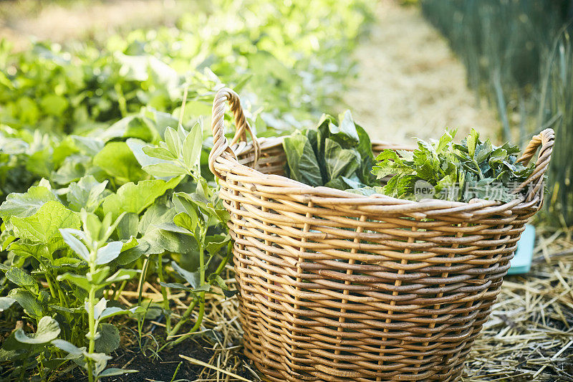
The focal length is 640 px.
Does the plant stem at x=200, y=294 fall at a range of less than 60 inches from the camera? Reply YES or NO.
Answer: YES
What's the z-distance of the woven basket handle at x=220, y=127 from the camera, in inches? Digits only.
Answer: 33.0
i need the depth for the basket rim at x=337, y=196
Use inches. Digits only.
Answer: 28.4
